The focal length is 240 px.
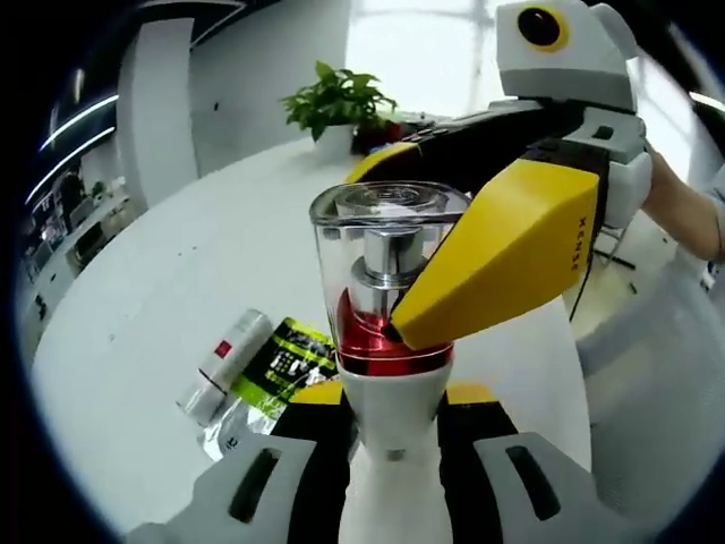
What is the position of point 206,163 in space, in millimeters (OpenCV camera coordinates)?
(-2241, -1443, 2117)

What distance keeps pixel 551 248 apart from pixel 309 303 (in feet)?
0.799

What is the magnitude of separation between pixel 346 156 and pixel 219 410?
842 mm

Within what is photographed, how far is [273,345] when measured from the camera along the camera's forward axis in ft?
0.667

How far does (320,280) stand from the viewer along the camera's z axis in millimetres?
278

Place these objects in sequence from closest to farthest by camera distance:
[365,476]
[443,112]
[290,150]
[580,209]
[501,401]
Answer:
[580,209] → [365,476] → [501,401] → [290,150] → [443,112]

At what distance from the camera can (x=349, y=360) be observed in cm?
7.0

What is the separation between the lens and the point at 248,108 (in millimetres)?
1706

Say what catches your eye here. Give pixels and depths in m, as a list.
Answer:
- pump bottle (390,341): 0.065 m

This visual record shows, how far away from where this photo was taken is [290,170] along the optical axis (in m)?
0.656

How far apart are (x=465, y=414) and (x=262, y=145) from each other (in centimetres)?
273.9

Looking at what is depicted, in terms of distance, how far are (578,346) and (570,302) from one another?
1469 mm

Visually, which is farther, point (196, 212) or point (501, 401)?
point (196, 212)

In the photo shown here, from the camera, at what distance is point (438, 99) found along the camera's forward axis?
1.554m

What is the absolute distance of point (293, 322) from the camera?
227mm

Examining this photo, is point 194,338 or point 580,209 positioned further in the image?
point 194,338

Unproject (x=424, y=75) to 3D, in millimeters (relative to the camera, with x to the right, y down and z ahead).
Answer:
(314, -1683, 1436)

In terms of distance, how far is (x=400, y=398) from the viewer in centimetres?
7.1
